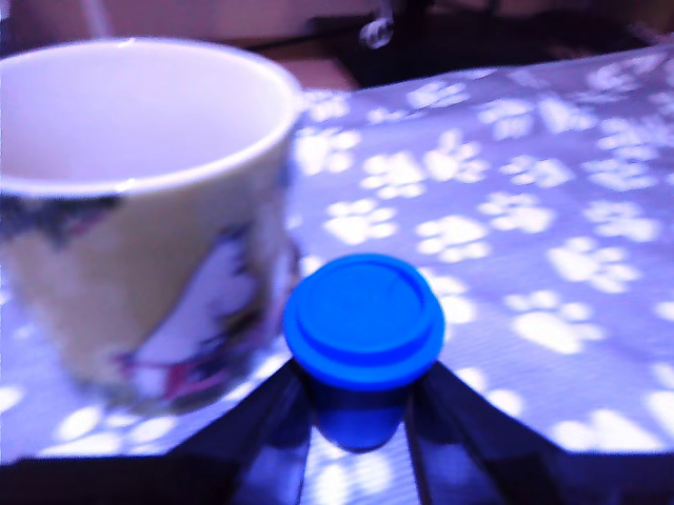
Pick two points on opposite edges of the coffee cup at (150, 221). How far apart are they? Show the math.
Physical size: about 10.4 cm
Opposite edges: (150, 39), (150, 398)
Apparent size = 398 - 39 = 359 px
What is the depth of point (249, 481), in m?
0.074
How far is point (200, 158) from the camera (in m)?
0.157
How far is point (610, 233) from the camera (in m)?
0.215
